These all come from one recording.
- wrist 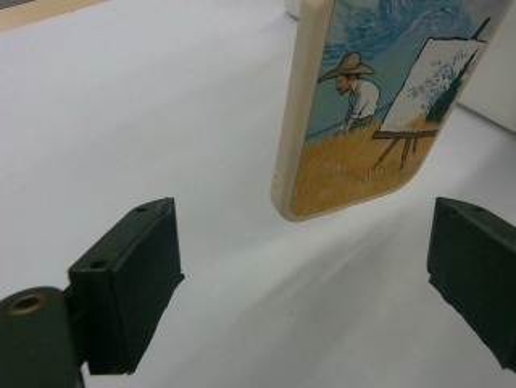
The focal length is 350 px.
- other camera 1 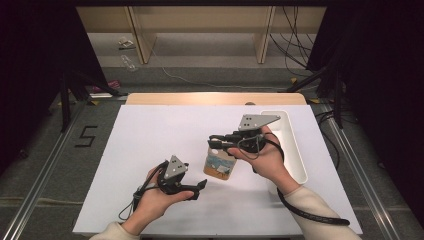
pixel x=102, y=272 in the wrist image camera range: 66 millimetres
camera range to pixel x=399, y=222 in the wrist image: 206 millimetres
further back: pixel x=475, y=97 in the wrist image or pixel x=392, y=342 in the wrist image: pixel x=475, y=97 in the wrist image
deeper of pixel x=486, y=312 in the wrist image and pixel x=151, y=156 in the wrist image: pixel x=151, y=156 in the wrist image
